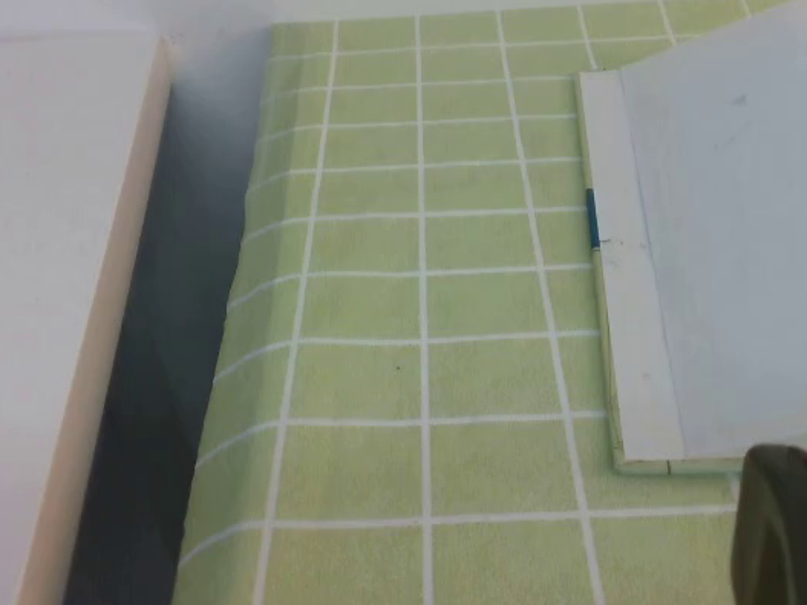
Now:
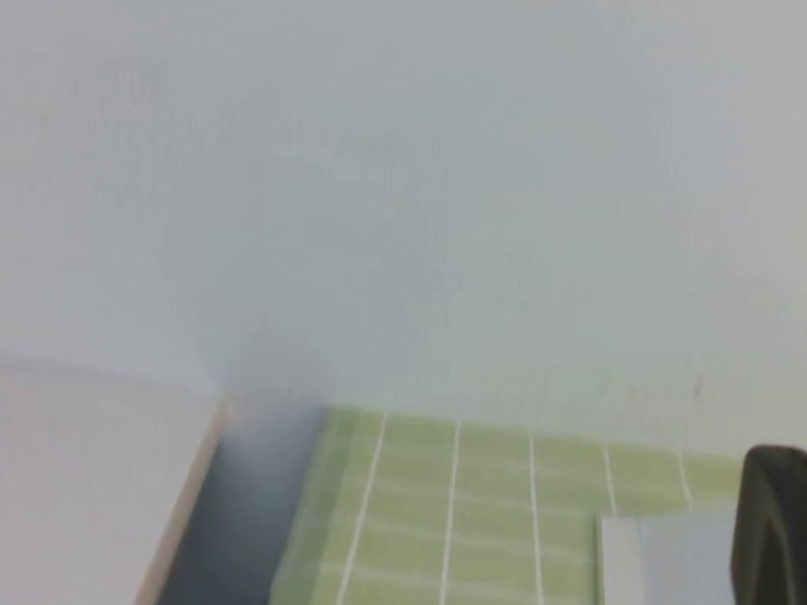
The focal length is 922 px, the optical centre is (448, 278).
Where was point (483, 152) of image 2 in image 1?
out of view
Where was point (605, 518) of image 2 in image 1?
[584, 73]
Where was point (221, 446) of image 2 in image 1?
[173, 84]
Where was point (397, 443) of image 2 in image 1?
[353, 47]
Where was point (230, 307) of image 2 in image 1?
out of view
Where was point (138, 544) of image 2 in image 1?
[102, 193]
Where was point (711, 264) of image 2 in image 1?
out of view
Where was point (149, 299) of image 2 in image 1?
out of view
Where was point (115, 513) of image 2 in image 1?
[71, 169]
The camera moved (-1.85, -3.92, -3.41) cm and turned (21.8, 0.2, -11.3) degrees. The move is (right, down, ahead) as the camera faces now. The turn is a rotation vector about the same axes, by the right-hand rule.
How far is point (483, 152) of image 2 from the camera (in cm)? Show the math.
Same point in image 1: out of view, so can't triangulate
Depth ≈ 53.9 cm
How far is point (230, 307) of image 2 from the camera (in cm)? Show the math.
Same point in image 1: out of view, so can't triangulate
Depth ≈ 59.7 cm
